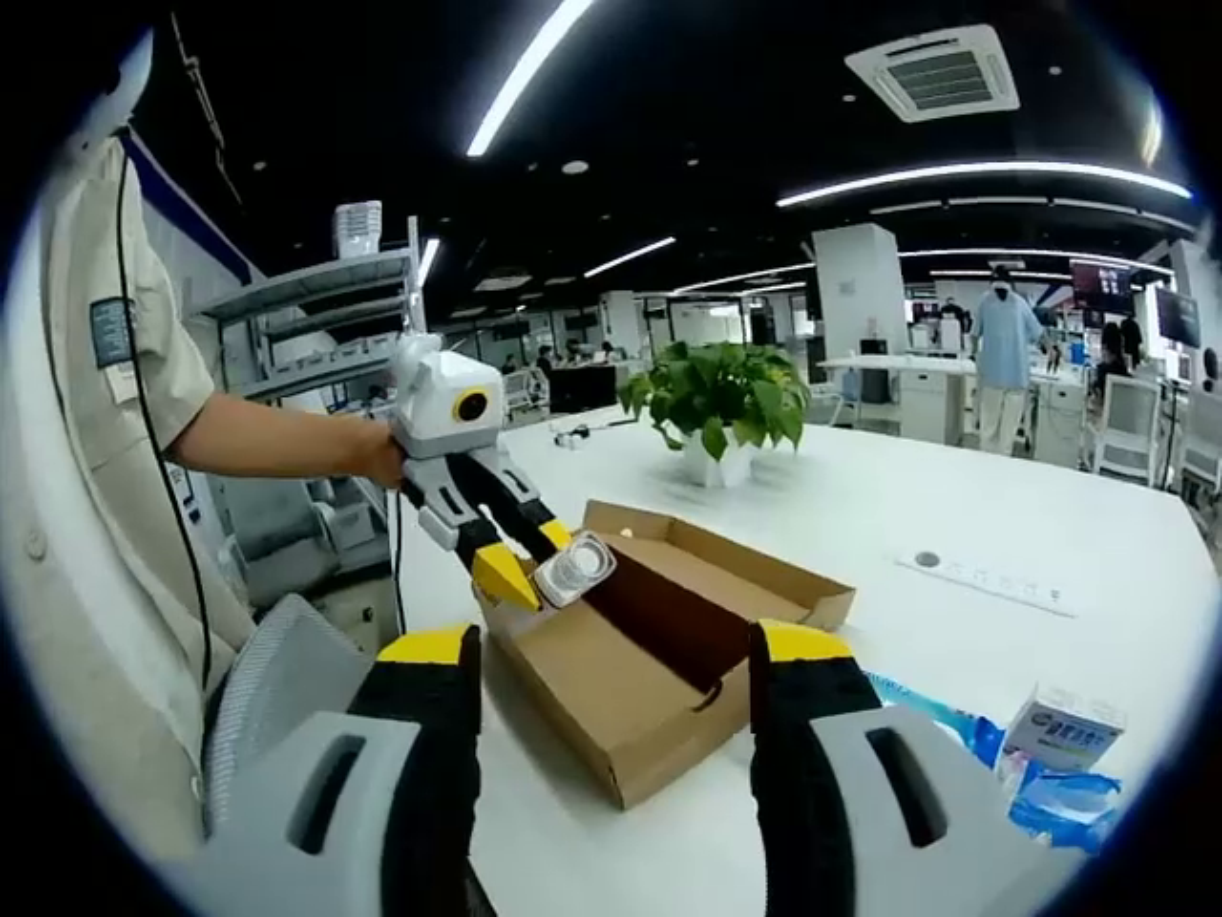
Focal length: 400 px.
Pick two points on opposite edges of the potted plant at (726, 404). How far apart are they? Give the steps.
Real size: about 26.1 cm
Endpoints: (669, 346), (764, 442)
Apparent size = sqrt((764 - 669)^2 + (442 - 346)^2) = 135 px
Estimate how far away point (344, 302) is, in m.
2.853
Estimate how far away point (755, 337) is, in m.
5.649
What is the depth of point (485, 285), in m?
5.514
